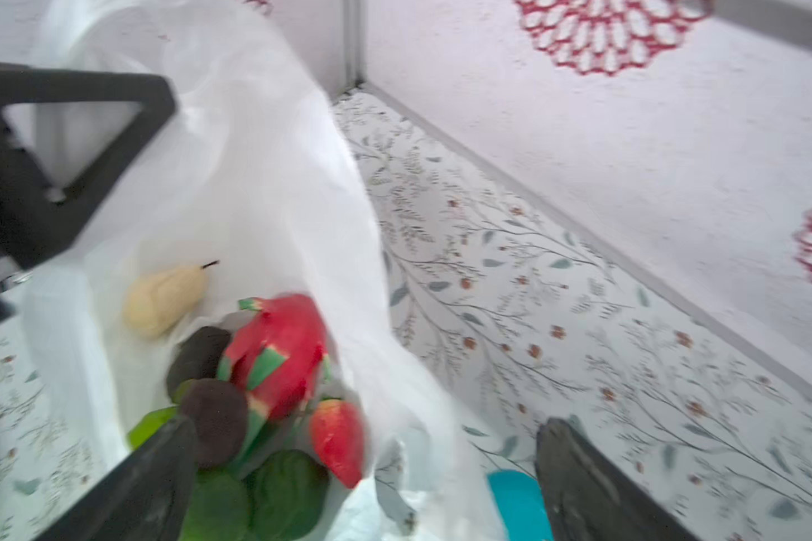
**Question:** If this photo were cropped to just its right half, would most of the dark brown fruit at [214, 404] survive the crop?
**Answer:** No.

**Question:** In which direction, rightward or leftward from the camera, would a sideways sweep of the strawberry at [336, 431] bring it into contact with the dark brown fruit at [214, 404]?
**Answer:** Leftward.

